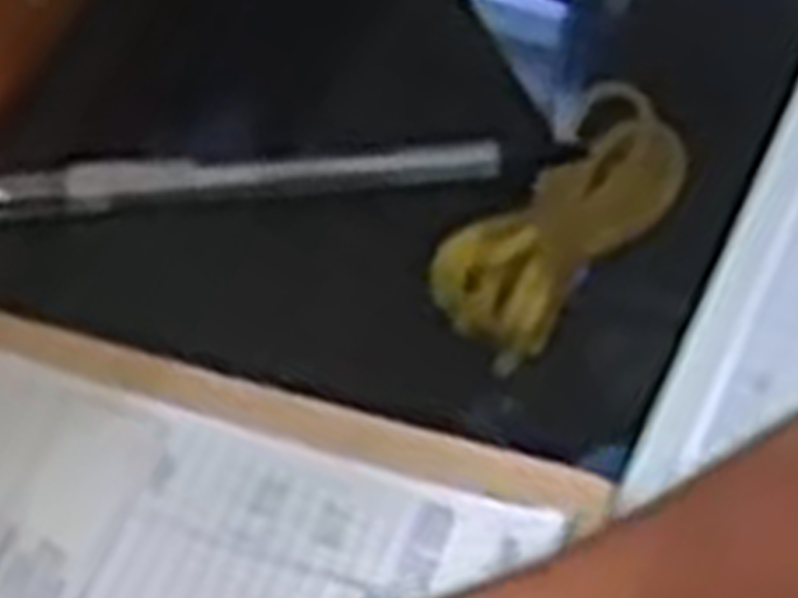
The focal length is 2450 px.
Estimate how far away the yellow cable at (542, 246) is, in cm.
85.0
